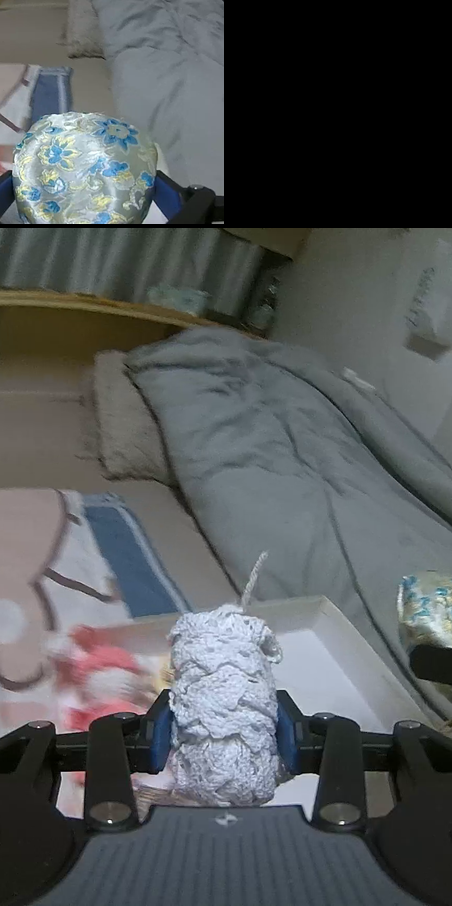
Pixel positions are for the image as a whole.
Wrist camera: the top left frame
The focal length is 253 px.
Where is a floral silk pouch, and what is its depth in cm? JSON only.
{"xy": [84, 179], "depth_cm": 11.8}
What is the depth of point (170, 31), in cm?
56.5
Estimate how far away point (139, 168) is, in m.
0.123
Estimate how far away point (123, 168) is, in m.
0.121
